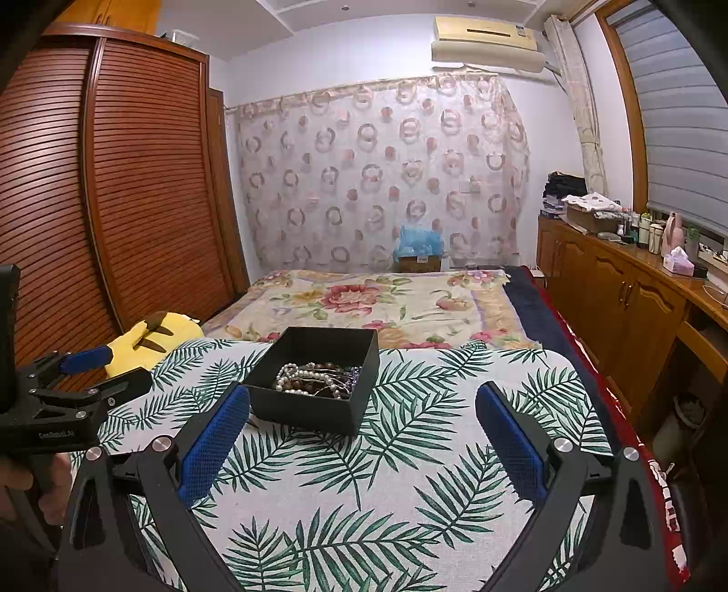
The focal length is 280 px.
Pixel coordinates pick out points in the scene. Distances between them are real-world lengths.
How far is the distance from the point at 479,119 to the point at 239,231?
216.9 cm

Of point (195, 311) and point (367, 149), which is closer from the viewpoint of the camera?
point (195, 311)

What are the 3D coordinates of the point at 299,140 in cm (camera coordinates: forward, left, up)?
(187.1, 49.3, 129.9)

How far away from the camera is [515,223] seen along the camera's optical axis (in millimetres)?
1851

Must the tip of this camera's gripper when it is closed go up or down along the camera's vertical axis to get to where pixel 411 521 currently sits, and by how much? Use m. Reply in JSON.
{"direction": "down", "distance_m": 0.138}

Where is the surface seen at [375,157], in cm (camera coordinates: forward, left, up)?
(187.3, -9.5, 111.2)

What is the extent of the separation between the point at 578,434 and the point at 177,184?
4.747 feet

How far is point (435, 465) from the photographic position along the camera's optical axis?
0.743 feet

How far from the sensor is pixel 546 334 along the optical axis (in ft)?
2.71

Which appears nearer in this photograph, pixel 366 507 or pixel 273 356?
pixel 366 507

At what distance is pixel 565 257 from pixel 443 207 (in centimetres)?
96.9

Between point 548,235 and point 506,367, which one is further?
point 548,235

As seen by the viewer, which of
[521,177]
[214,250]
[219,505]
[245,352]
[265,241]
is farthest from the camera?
[265,241]

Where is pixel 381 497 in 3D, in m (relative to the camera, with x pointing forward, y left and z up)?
(0.203, -0.017, -0.165)

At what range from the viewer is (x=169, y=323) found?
2.284 feet

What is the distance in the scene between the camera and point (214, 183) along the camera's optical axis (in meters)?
1.19

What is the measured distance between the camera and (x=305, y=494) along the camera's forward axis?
0.689ft

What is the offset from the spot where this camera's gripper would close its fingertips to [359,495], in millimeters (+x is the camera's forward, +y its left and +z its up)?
(78, 4, -129)

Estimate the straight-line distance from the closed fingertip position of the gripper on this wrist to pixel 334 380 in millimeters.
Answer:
200

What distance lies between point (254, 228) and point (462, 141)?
1.83 meters

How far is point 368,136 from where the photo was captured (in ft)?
5.93

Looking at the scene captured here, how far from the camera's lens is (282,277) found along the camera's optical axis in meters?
1.52

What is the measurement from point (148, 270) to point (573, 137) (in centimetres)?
283.0

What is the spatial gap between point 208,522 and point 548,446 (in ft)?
0.91

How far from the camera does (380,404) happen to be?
309 millimetres

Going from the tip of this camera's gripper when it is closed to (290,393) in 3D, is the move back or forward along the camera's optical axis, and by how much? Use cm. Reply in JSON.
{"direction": "forward", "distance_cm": 12.9}

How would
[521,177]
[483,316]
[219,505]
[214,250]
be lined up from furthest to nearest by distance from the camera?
[521,177], [214,250], [483,316], [219,505]
